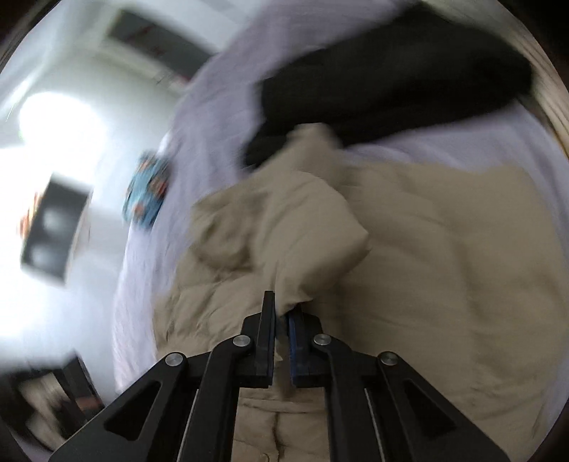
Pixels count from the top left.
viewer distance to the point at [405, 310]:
142 millimetres.
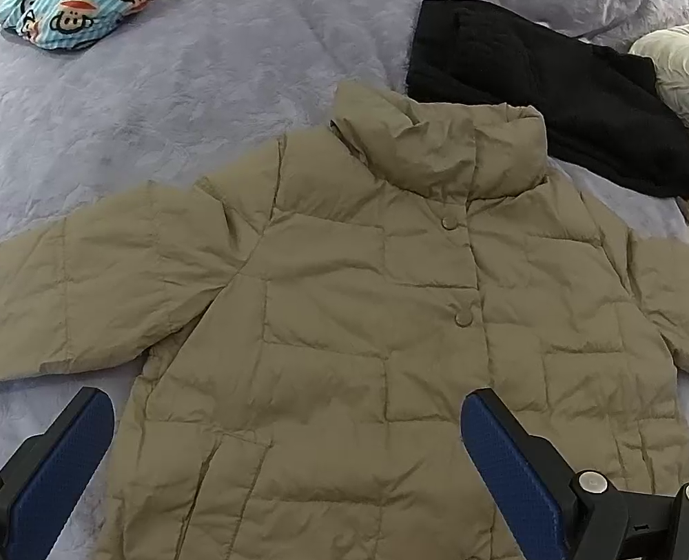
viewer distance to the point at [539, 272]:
417 millimetres.
